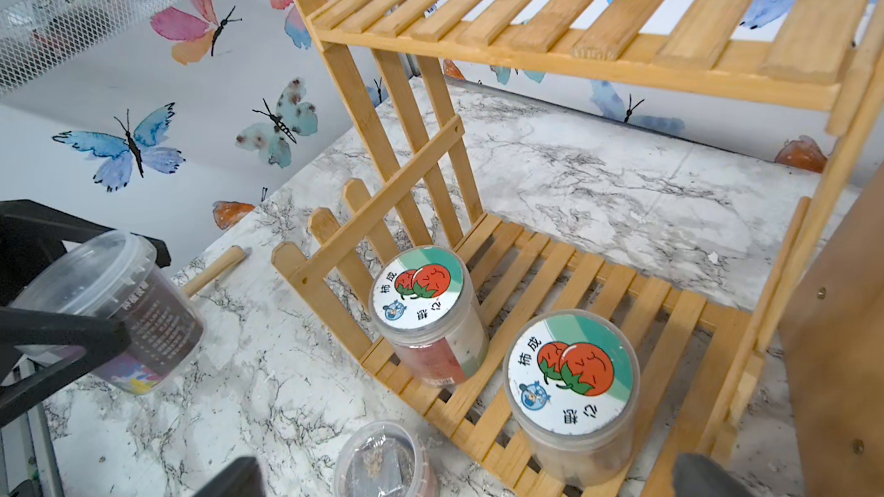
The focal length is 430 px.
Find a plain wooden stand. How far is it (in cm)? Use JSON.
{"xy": [805, 72], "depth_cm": 12.6}
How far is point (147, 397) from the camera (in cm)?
48.6
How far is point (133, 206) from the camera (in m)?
0.618
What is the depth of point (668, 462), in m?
0.301
